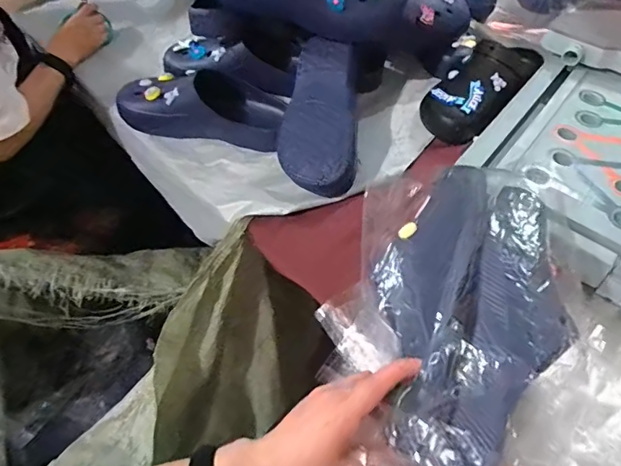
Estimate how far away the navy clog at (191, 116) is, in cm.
72.1
